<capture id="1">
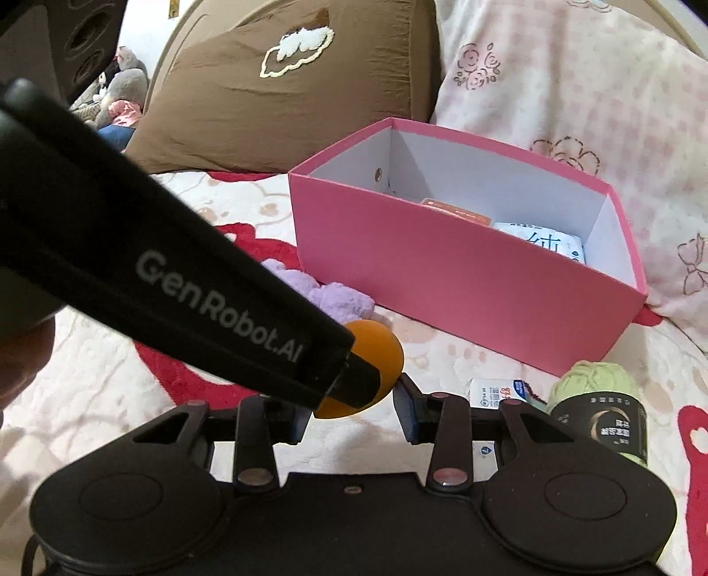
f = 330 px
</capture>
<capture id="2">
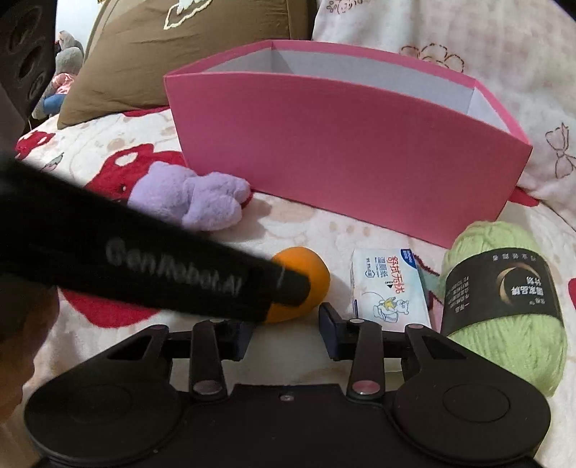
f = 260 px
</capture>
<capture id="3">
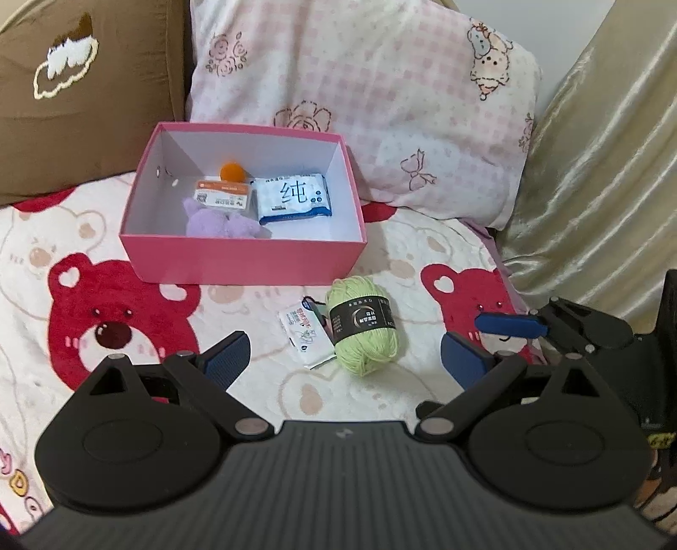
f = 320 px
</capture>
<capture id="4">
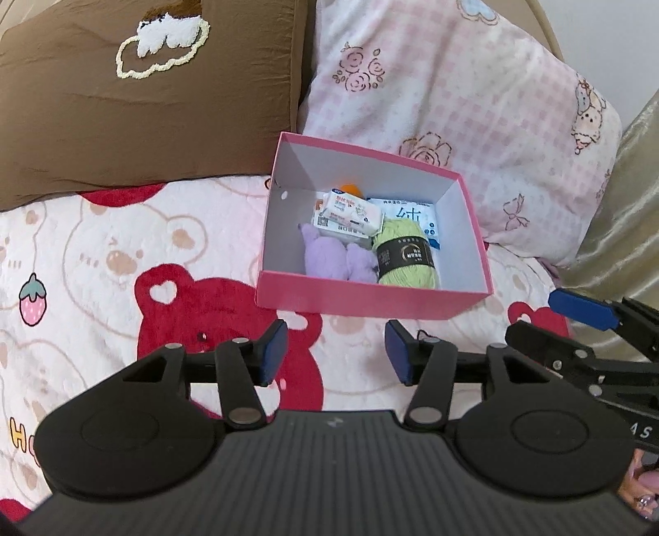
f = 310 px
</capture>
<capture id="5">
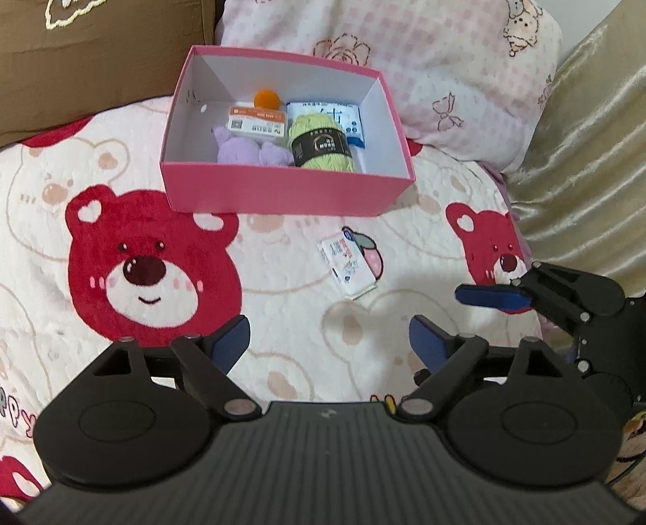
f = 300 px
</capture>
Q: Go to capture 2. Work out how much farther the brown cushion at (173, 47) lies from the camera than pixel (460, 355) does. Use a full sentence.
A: The depth of the brown cushion at (173, 47) exceeds that of pixel (460, 355) by 27.5 cm.
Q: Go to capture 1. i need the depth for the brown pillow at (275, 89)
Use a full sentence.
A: Seen from the camera, the brown pillow at (275, 89) lies at a depth of 41.7 cm.
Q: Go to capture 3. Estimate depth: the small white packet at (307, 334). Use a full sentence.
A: Seen from the camera, the small white packet at (307, 334) lies at a depth of 37.6 cm.
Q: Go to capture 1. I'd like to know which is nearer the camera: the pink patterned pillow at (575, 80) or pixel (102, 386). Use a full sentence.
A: Checking the pink patterned pillow at (575, 80) against pixel (102, 386), the one with less depth is pixel (102, 386).
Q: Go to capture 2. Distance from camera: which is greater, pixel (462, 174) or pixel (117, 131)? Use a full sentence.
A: Of the two, pixel (462, 174) and pixel (117, 131), the farther is pixel (117, 131).
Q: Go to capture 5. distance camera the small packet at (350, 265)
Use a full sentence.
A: Looking through the camera, the small packet at (350, 265) is about 37.3 cm away.
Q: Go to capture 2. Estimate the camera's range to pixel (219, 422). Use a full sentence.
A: Pixel (219, 422) has a depth from the camera of 4.7 cm.
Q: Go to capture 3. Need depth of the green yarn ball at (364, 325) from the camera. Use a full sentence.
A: The green yarn ball at (364, 325) lies at roughly 35.1 cm from the camera.
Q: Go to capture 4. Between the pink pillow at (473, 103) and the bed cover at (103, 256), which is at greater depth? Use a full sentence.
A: Between the pink pillow at (473, 103) and the bed cover at (103, 256), the more distant from the lens is the pink pillow.
